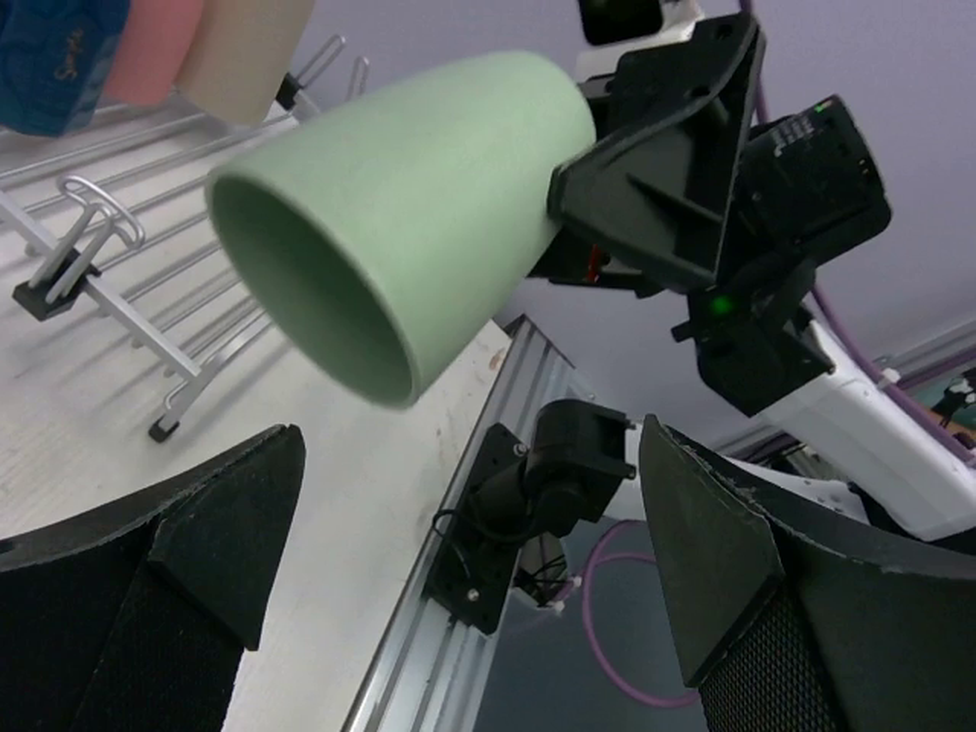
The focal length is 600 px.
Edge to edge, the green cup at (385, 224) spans 3 inches.
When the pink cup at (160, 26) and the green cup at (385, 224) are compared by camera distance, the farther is the pink cup.
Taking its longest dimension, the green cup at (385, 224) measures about 4 inches.
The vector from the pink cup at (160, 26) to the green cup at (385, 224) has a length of 14 inches.
